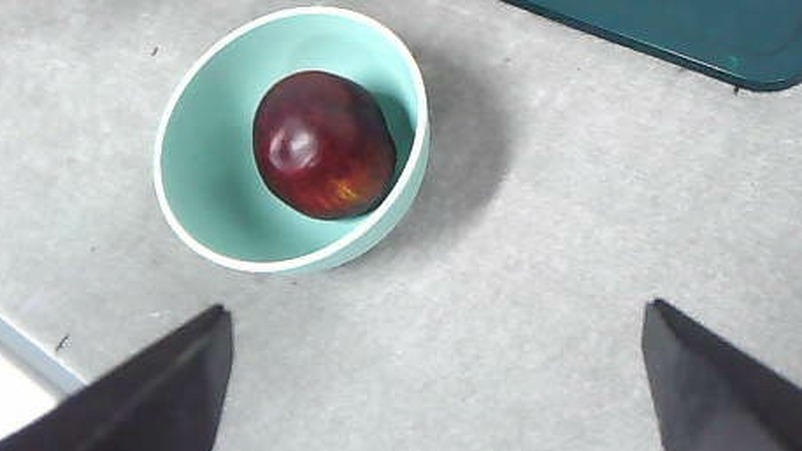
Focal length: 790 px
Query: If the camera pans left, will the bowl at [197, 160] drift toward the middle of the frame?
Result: yes
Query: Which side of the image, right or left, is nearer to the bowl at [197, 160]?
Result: left
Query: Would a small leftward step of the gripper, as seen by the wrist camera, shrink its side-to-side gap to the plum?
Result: yes
